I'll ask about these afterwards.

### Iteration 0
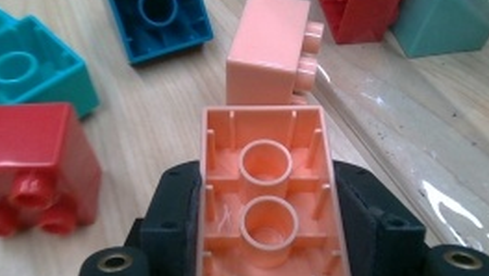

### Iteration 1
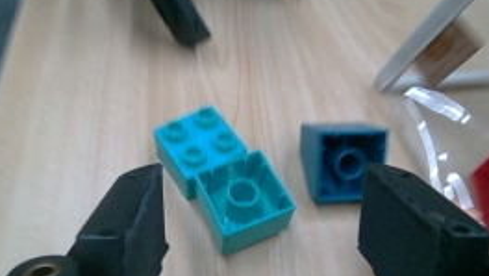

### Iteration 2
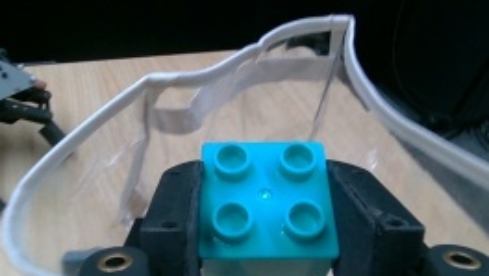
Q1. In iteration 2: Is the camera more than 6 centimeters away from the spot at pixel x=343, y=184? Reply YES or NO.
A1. YES.


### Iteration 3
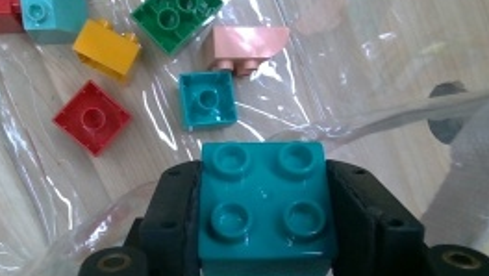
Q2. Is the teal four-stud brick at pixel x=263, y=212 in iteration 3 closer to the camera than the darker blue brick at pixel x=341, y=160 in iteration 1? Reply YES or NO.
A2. YES.

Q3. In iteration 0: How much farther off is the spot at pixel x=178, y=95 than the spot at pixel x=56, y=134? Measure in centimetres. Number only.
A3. 5.0

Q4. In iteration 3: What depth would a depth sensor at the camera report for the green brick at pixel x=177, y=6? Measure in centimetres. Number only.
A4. 24.0

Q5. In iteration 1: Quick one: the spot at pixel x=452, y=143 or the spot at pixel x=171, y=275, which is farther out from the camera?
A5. spot at pixel x=452, y=143

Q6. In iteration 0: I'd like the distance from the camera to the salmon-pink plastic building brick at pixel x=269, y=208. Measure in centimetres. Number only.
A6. 8.5

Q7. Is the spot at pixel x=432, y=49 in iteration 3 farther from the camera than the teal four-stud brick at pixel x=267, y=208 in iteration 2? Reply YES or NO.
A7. YES.

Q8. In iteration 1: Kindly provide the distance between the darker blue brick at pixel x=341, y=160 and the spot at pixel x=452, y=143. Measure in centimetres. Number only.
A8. 7.4

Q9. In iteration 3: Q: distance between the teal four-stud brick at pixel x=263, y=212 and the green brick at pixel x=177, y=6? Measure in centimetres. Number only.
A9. 17.8

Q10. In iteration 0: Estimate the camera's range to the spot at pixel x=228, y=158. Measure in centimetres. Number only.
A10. 9.9

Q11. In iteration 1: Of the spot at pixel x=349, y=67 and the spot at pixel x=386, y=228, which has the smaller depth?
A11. spot at pixel x=386, y=228

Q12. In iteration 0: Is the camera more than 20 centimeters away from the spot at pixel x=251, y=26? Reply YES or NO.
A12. NO.

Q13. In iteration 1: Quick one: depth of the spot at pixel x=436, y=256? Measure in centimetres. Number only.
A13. 7.1

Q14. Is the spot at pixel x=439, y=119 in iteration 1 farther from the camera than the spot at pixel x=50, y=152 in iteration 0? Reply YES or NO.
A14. YES.

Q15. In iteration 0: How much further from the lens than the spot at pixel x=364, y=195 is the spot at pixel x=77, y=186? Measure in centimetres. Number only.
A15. 2.1

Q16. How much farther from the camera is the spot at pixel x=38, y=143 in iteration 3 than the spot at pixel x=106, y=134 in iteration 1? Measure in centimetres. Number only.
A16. 3.4

